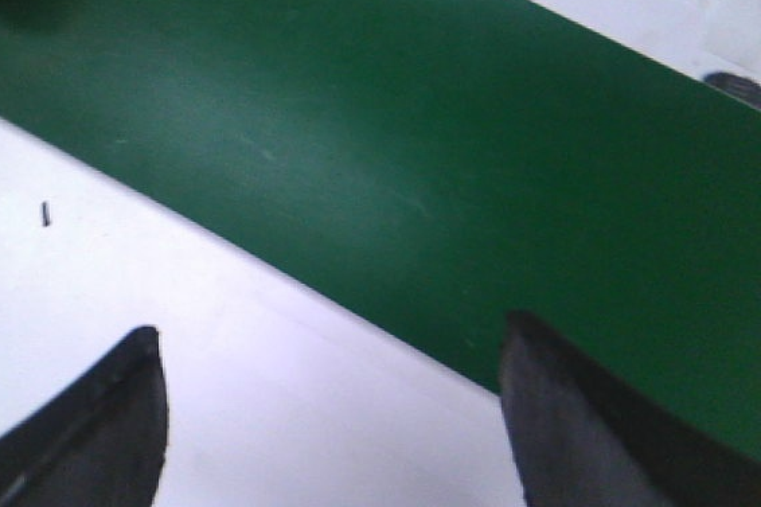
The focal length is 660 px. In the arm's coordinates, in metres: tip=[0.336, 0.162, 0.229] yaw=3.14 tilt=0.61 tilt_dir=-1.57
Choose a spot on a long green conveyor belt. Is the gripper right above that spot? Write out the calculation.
Long green conveyor belt: at (428, 145)
Where the gripper would land: (343, 362)
Error right in the image ≈ 0.037 m
Error up in the image ≈ 0.084 m
Image right, in the arm's axes = (cos(yaw), sin(yaw)) = (cos(3.14), sin(3.14)) = (-1.000, 0.002)
Image up, in the arm's axes = (-sin(yaw), cos(yaw)) = (-0.002, -1.000)
Move = error right * image right + error up * image up = 0.037 * (-1.000, 0.002) + 0.084 * (-0.002, -1.000) = (-0.037, -0.084) m
New position = tip + move = (0.336, 0.162) + (-0.037, -0.084) = (0.299, 0.078) m
Distance to move = sqrt((-0.037)^2 + (-0.084)^2) = 0.092 m
Lined up (within 0.02 m)? 0.092 >= 0.02, so no
